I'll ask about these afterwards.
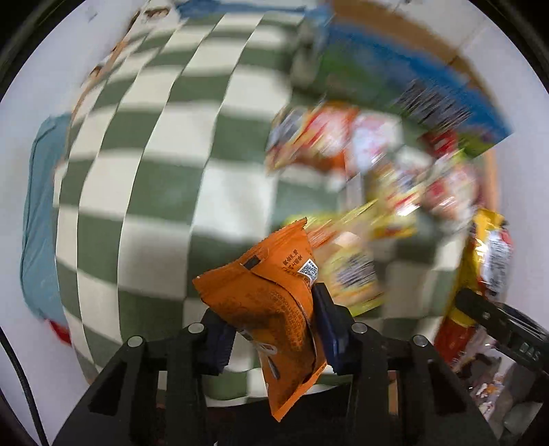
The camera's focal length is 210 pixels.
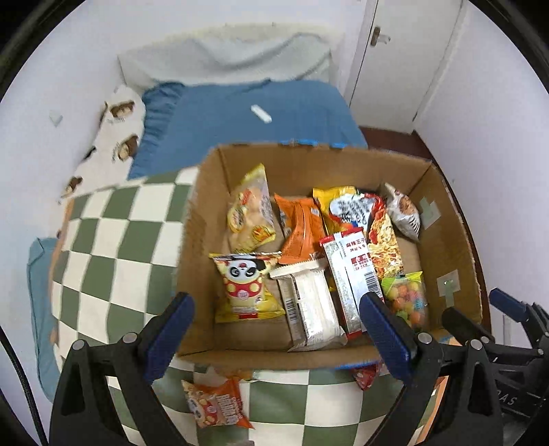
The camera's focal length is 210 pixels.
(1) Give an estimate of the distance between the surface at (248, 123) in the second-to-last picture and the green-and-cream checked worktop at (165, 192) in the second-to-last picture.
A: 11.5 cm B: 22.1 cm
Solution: A
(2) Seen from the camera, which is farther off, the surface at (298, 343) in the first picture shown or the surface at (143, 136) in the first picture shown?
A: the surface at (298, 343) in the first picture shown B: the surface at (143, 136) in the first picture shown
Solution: B
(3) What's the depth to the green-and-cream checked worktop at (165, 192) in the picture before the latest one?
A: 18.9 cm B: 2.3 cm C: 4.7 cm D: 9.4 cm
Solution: A
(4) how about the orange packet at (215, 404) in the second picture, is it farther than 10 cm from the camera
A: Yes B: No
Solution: A
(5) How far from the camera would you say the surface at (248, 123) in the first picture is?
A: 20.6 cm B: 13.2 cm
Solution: A
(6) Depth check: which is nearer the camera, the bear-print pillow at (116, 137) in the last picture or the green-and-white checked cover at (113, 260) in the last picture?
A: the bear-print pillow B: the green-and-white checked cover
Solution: B
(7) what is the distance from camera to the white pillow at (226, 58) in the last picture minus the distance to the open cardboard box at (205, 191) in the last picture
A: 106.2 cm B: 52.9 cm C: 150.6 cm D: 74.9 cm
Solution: D
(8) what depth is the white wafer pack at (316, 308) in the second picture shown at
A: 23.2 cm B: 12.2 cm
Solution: A
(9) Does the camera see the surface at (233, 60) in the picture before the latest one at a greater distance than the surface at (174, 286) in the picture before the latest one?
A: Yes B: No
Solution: A
